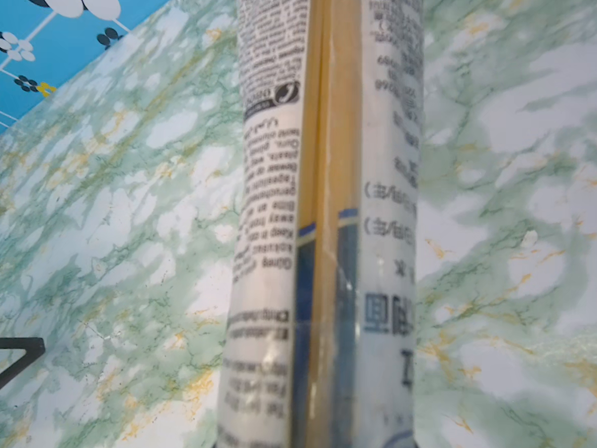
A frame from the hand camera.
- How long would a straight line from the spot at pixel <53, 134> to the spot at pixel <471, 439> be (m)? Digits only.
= 0.704
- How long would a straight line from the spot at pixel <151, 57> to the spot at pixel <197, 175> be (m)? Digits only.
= 0.249
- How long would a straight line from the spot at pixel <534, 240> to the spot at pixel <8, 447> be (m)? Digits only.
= 0.540
